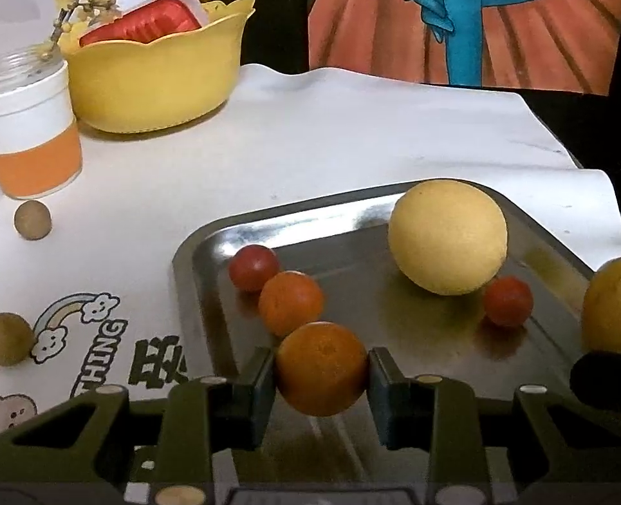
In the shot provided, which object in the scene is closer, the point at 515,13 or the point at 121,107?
the point at 121,107

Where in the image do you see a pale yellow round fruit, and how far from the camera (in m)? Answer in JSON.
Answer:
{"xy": [448, 237], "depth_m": 0.210}

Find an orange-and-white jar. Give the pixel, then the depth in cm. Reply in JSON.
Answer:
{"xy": [26, 133], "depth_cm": 30.1}

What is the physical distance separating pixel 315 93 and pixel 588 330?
40.1cm

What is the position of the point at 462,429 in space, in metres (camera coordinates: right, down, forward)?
(0.029, 0.034, 0.083)

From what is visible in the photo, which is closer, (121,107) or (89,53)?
(89,53)

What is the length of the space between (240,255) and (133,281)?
6.8 cm

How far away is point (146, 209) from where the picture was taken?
1.040 ft

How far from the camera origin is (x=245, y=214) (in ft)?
0.91

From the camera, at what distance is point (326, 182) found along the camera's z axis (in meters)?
0.34

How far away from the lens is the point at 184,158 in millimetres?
375

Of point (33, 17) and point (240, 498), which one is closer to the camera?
point (240, 498)

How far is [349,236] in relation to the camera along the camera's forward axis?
0.919ft

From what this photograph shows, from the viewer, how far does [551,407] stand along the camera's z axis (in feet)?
0.29

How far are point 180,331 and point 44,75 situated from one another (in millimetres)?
221

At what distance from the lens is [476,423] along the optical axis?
0.08m

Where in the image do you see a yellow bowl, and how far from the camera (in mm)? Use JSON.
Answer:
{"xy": [162, 80], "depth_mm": 360}

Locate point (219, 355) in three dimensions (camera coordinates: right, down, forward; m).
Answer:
(-0.040, 0.045, 0.203)

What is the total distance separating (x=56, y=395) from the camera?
0.621ft

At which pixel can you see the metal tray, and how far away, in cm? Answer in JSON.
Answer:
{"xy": [402, 334], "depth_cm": 21.7}

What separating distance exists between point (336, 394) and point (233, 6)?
42.8 cm

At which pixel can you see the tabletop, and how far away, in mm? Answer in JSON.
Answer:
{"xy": [316, 145], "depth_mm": 389}
